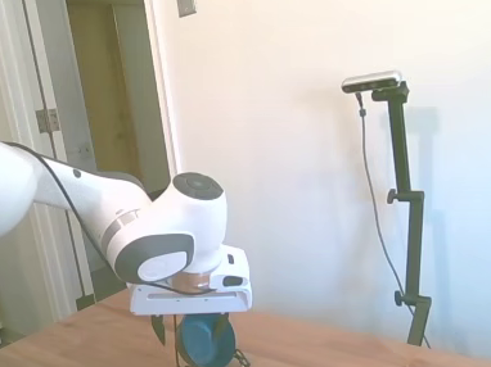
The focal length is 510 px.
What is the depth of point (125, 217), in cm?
66.5
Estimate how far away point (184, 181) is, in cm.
67.4
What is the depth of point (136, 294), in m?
0.786
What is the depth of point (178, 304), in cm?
81.0
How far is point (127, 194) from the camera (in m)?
0.702
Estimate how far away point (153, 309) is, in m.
0.813
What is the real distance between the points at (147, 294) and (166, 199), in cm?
19.3
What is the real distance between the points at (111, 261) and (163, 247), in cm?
7.2
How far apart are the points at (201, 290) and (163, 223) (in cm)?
15.1
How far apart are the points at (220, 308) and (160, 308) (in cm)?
9.8
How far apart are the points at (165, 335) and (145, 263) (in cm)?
26.2
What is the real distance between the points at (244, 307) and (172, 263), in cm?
20.8
